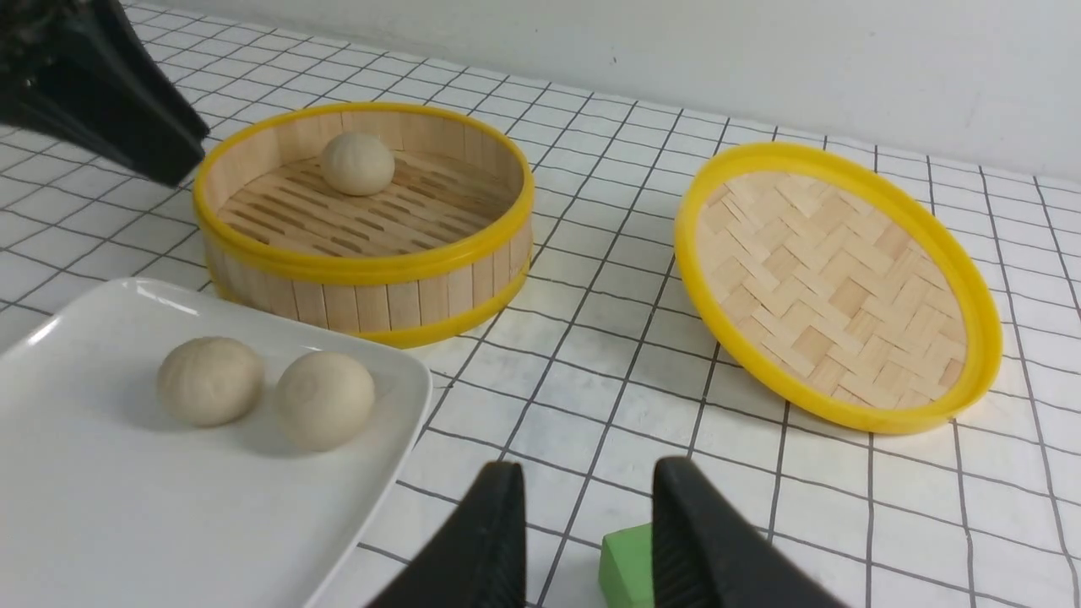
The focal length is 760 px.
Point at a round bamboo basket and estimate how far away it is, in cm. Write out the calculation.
Pixel: (372, 270)
Endpoints: (197, 218), (532, 230)
Span in the image = √((532 − 197)² + (230 − 218)²) = 335 px
True span ≈ 20.4 cm
Depth = focal length × true span / span in the image = 760 × 20.4 / 335 = 46.3 cm
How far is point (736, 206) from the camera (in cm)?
50.6
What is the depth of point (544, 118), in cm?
74.3
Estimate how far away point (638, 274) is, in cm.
55.5
